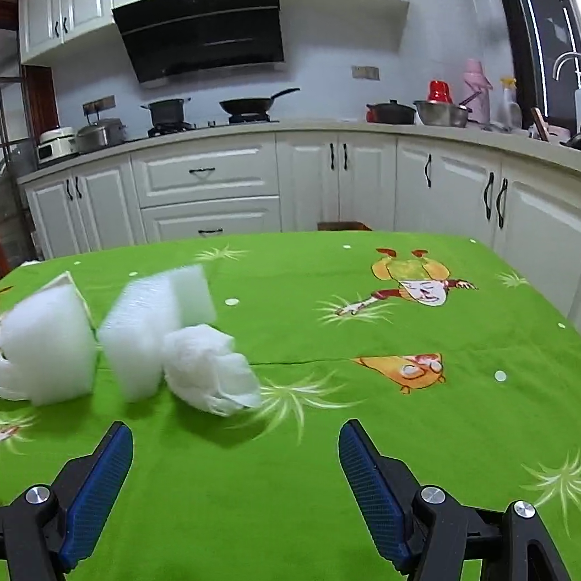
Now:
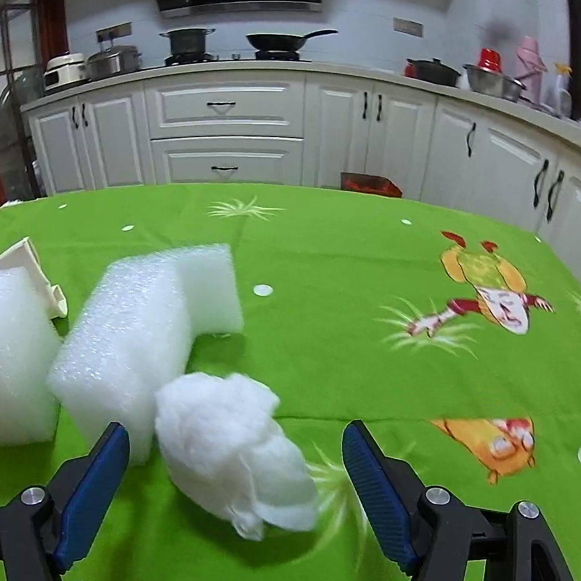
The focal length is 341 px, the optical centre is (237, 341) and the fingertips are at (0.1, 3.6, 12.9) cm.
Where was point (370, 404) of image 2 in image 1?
[307, 354]
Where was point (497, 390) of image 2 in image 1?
[410, 339]
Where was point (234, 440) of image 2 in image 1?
[203, 347]
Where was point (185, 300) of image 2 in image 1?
[177, 299]
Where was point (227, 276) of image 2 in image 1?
[204, 285]
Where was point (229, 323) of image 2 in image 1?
[207, 316]
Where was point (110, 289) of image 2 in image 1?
[127, 295]
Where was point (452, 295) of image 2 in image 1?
[377, 288]
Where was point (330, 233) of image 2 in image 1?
[284, 262]
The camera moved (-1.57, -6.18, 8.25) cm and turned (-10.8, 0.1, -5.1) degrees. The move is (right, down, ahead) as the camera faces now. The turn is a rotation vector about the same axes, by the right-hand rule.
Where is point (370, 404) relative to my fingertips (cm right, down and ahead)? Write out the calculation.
Match in image 1: (307, 354)
Lens distortion: small
Corrected for the turn = (307, 354) rotated by (10.8, -0.1, 5.1) degrees = (308, 296)
Shift in y = 296 − 404 = -108 px
Pixels from centre = 296 − 341 = -45 px
Depth = (focal length × move down − pixels from centre × move ahead) / shift = (341 × (-6.18) − (-45) × 8.25) / (-108) = (-2107.38 − (-371.25)) / (-108) = -1736.13 / (-108) = 16.1 cm
Right of the camera ≈ 6.8 cm
Down from the camera ≈ 3.2 cm
From the fingertips = (right, down, depth) − fingertips = (6.8, 3.2, 16.1) − (0.1, 3.6, 12.9) = (6.7, -0.4, 3.2) cm
Between the fingers? no
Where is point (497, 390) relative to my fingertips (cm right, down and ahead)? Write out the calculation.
Match in image 1: (410, 339)
Lens distortion: too large to triangulate
Estimated depth ≈ 15.1 cm
Right of the camera ≈ 14.9 cm
Down from the camera ≈ 2.8 cm
From the fingertips = (right, down, depth) − fingertips = (14.9, 2.8, 15.1) − (0.1, 3.6, 12.9) = (14.8, -0.8, 2.2) cm
Between the fingers? no
